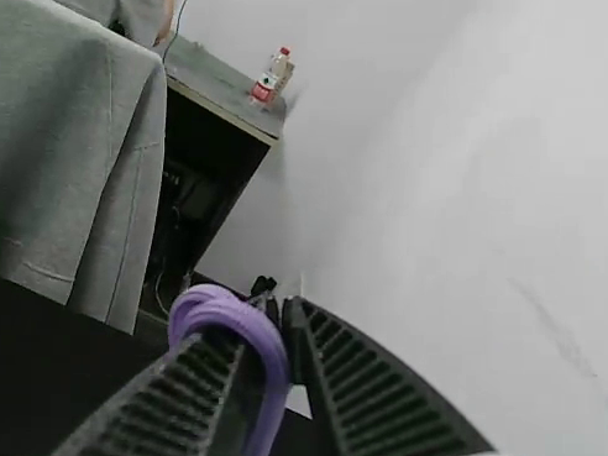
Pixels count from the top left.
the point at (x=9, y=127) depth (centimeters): 69
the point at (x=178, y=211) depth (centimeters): 202
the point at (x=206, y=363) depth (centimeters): 11
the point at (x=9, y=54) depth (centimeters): 68
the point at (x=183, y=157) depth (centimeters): 191
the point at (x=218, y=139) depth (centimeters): 188
